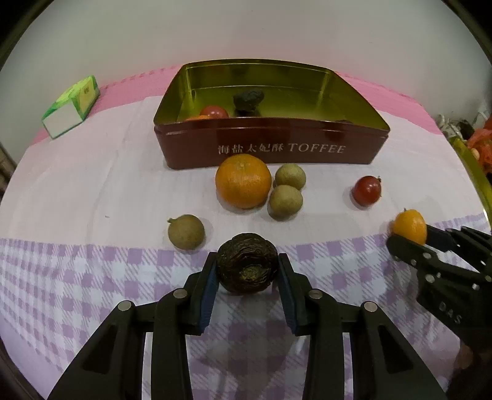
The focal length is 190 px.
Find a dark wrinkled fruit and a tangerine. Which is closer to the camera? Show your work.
Dark wrinkled fruit: pixel (247, 262), depth ≈ 10.3 cm
Tangerine: pixel (244, 181), depth ≈ 12.9 cm
Compare the depths: 10.3 < 12.9
Closer: dark wrinkled fruit
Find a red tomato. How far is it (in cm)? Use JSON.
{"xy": [214, 111], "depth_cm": 17.5}
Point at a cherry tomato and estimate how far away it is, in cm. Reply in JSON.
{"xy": [367, 190], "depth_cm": 14.2}
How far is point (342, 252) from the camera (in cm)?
13.5
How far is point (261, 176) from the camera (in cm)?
13.3
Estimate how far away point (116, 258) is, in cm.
12.3
